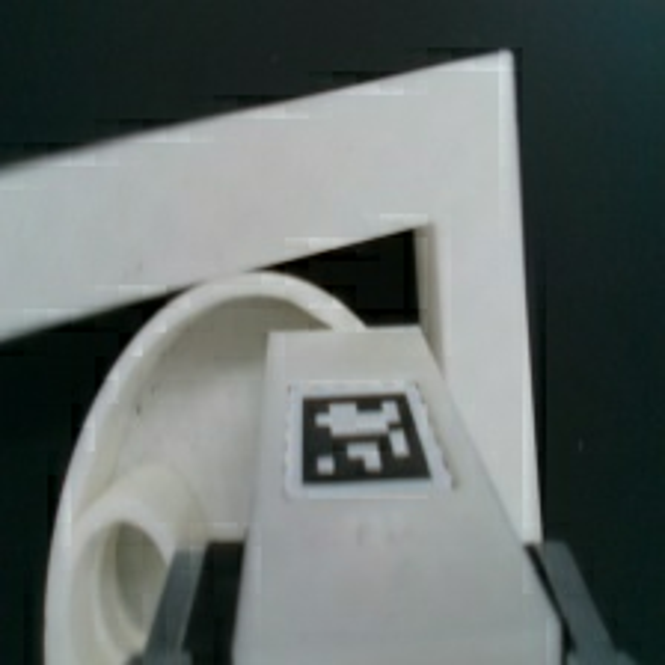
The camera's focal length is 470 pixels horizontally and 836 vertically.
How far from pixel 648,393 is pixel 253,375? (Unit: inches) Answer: 4.7 in
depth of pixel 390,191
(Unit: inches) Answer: 4.3 in
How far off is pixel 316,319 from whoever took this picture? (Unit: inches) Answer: 4.7 in
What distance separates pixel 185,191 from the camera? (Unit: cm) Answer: 10.8 cm
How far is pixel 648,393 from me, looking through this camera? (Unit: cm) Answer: 14.4 cm
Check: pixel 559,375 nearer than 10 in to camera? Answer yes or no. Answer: yes
